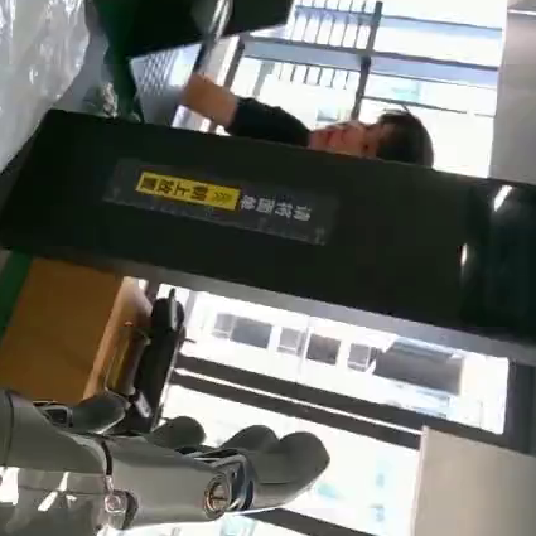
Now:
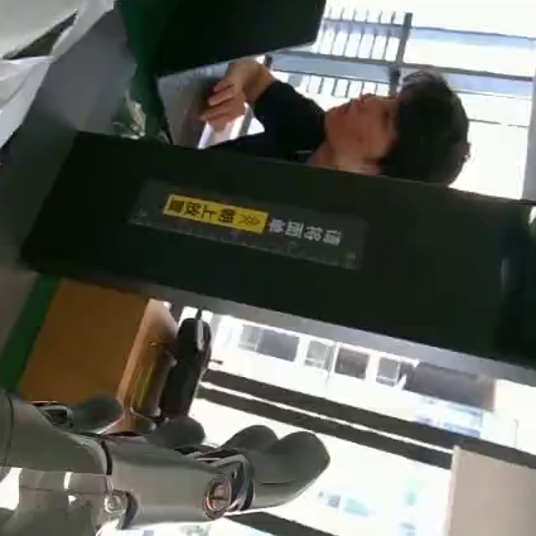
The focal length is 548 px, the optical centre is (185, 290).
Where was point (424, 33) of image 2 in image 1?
[394, 22]
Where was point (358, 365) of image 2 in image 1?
[330, 350]
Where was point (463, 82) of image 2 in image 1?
[432, 71]
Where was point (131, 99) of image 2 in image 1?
[103, 79]
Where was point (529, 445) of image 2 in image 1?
[492, 425]
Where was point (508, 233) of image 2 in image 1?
[471, 210]
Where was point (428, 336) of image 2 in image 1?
[397, 309]
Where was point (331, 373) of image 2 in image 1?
[303, 360]
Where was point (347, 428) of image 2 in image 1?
[320, 411]
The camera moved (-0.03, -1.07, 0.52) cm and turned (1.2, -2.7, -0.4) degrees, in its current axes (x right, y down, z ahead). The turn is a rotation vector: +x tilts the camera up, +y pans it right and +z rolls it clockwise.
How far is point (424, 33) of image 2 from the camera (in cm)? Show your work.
Match in image 1: (394, 22)
Lens distortion: small
Without the rotation = (394, 22) rotated by (-1.2, 2.7, 0.4) degrees = (424, 33)
Shift in x = 424 - 424 = 0 px, too small to triangulate
Depth by eye ≈ 402.3 cm
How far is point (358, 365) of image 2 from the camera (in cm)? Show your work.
Match in image 1: (330, 350)
Lens distortion: small
Without the rotation = (330, 350) rotated by (-1.2, 2.7, 0.4) degrees = (358, 364)
Shift in y = 364 - 365 = -1 px, too small to triangulate
Depth by eye ≈ 319.3 cm
